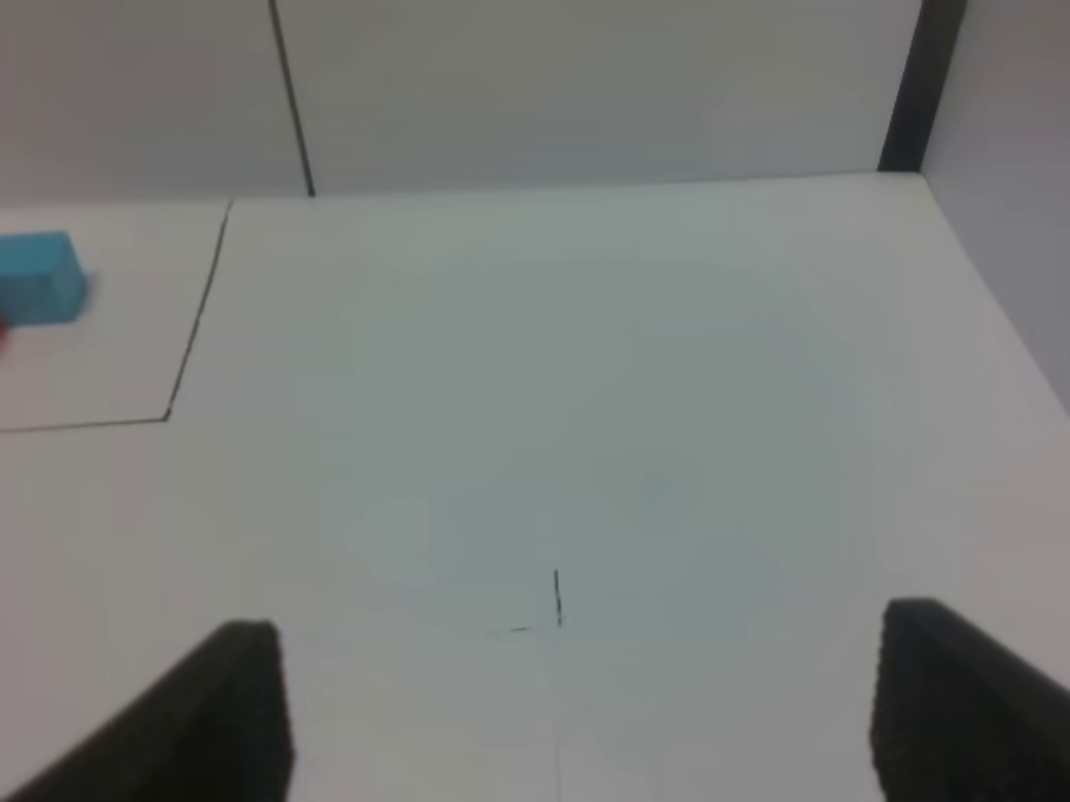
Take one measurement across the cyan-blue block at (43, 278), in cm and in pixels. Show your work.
True size ~ 5.3 cm
Endpoints: (43, 233), (43, 323)
Size in the image = 323 - 233 = 90 px
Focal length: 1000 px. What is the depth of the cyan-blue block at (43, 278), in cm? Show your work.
Depth = focal length * true size / size in the image = 1000 * 5.3 / 90 = 58.9 cm
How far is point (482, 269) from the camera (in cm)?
64.0
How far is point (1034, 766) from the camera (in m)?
0.085
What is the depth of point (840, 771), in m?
0.382
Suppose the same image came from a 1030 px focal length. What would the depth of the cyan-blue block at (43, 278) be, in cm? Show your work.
Depth = focal length * true size / size in the image = 1030 * 5.3 / 90 = 60.7 cm
